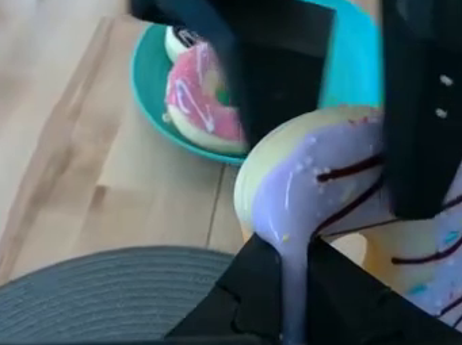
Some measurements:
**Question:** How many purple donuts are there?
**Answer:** There is one purple donut.

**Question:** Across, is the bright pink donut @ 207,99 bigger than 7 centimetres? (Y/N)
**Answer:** N

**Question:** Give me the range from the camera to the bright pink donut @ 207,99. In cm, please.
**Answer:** about 29.2 centimetres

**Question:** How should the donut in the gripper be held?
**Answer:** Hold it gently by its sides so that it isn't squashed or dropped.

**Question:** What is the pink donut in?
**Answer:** A teal bowl

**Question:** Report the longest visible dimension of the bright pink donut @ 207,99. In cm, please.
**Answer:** about 7.2 centimetres

